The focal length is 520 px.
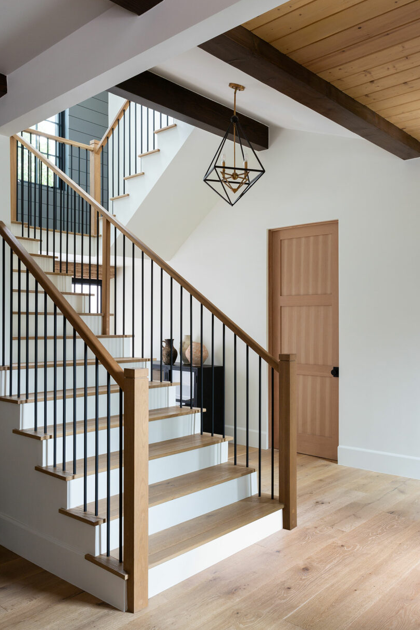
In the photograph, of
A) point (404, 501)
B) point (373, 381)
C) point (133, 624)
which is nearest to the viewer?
point (133, 624)

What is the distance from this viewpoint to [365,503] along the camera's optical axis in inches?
144

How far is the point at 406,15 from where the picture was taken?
7.45ft

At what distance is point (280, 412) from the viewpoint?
3213mm

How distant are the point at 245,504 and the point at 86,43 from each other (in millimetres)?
2750

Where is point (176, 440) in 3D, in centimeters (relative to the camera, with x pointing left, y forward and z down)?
(22, 342, 82)

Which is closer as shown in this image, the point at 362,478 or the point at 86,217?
the point at 362,478

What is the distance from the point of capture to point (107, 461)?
9.08 feet

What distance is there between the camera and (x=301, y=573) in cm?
265

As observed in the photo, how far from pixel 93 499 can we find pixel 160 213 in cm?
339

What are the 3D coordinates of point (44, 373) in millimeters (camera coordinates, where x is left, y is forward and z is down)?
(1016, 3189, 357)

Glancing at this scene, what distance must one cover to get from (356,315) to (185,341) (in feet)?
6.32

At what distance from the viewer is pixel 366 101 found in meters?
3.27

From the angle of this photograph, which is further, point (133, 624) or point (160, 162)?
point (160, 162)

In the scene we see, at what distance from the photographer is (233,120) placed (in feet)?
12.5

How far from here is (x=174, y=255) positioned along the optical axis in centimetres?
614

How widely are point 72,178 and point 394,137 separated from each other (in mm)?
5267

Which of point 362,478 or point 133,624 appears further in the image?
point 362,478

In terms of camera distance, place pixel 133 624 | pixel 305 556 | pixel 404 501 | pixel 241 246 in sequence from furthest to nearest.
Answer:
pixel 241 246
pixel 404 501
pixel 305 556
pixel 133 624

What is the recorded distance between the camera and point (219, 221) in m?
5.66

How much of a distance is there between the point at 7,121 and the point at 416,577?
3.46 metres

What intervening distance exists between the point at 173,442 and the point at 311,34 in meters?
2.44

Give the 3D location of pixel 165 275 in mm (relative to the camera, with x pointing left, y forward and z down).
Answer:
(535, 6258, -469)
